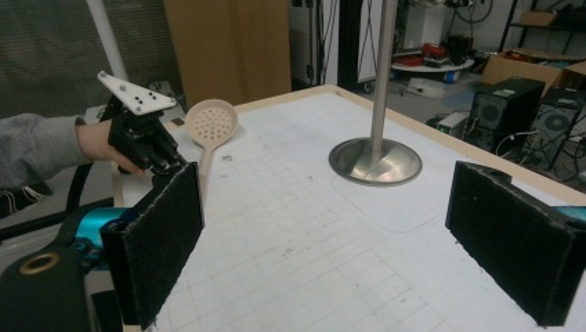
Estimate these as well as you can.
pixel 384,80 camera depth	42.3 centimeters.
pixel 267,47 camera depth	208.1 centimeters.
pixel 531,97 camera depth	161.3 centimeters.
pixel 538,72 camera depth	224.7 centimeters.
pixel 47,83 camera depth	236.4 centimeters.
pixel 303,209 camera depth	40.0 centimeters.
